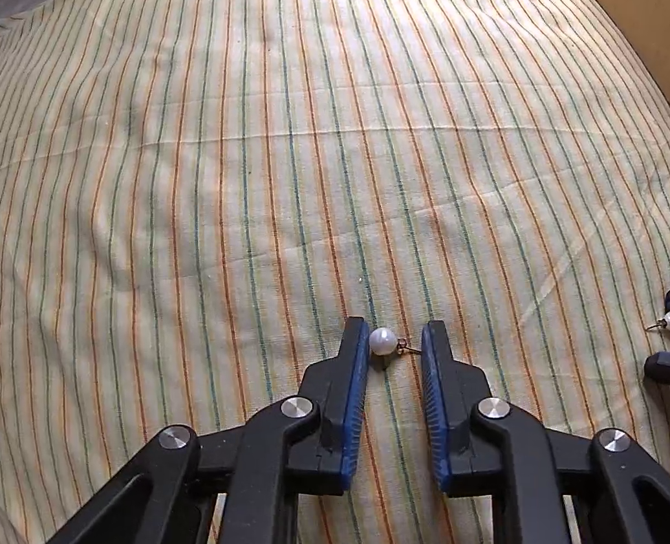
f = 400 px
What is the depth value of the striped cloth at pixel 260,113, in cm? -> 15.1 cm.
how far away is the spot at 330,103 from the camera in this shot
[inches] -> 6.0 in.
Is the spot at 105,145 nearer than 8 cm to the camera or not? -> No.
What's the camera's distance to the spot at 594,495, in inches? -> 2.3 in.
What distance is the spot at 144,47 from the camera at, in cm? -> 16.6 cm.
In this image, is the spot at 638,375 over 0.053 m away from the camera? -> Yes.
